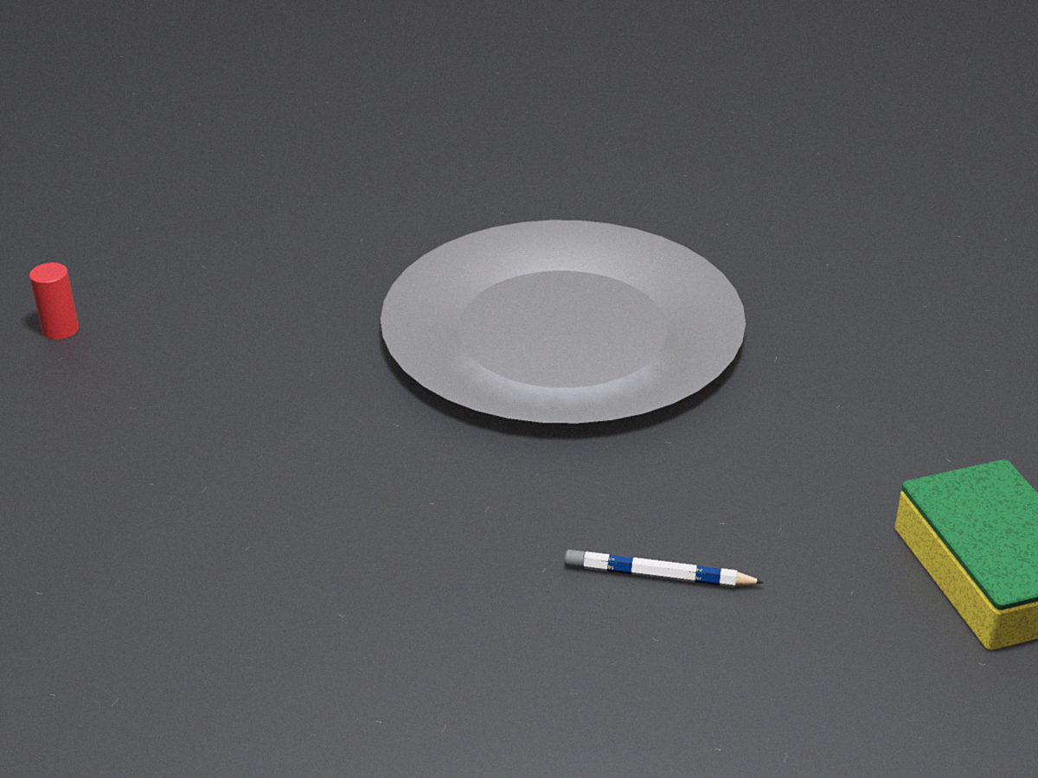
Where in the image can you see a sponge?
(978, 545)

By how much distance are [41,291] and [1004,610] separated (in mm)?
691

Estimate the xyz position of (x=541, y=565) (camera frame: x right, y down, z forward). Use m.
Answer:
(0.014, 0.107, 0.976)

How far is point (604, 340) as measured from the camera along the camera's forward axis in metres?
1.16

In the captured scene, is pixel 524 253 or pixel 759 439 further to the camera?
pixel 524 253

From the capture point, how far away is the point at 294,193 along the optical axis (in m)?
1.35

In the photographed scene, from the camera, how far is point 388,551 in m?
0.99

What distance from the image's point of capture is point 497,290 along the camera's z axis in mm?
1217

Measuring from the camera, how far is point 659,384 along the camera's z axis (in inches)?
43.51

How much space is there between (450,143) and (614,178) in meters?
0.15

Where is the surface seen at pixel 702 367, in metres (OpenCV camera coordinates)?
(0.128, -0.015, 1.117)

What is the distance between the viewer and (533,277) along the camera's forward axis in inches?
48.43

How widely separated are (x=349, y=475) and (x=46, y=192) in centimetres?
47.3

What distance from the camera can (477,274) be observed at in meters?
1.23

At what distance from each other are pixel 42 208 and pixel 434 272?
352mm

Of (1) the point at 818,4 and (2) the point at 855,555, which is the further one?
(1) the point at 818,4

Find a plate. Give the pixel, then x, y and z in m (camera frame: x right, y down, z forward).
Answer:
[562, 321], at (0.032, -0.050, 1.182)

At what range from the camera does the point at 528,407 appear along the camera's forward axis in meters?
1.08

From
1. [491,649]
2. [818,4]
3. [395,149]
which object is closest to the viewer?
[491,649]
